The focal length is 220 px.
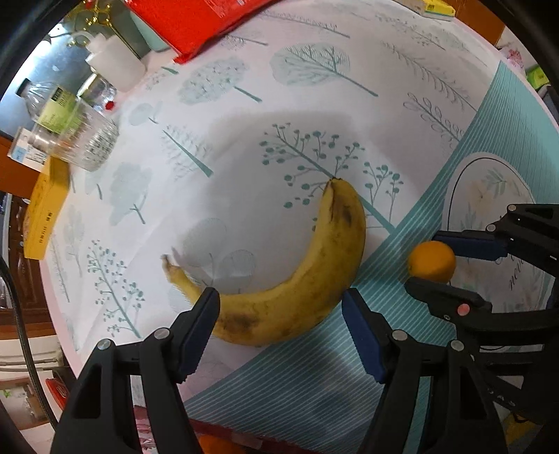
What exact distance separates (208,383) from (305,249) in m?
0.139

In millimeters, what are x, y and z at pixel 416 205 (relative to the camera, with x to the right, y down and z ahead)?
(106, -24, 139)

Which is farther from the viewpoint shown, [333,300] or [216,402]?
[216,402]

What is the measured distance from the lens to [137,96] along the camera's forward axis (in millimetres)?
218

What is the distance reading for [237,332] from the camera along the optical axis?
12.0cm

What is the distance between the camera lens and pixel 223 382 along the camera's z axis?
0.143m

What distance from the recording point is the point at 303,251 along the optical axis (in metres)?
0.149

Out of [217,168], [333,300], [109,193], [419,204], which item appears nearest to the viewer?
[333,300]

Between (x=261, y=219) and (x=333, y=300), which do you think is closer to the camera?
(x=333, y=300)

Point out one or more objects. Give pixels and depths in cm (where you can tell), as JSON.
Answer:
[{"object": "tree-patterned tablecloth", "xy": [314, 104], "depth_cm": 16.5}, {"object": "clear bottle", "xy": [52, 104]}, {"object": "banana", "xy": [300, 279], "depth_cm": 11.8}]

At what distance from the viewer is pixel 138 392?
154mm

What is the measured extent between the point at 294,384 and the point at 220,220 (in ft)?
0.458

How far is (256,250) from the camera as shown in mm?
154

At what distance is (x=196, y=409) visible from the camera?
0.142 meters

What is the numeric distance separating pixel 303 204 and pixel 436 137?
0.146m

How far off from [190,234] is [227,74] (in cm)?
18.5

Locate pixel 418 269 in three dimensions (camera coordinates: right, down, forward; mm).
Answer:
(88, 20, 113)

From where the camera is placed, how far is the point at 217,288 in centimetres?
15.5
